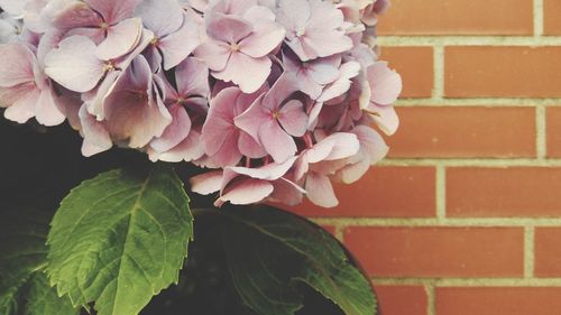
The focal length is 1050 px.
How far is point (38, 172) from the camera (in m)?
0.720
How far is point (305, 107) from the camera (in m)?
0.654
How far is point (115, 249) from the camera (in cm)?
62.2
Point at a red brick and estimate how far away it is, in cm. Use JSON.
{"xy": [439, 251], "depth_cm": 113.0}
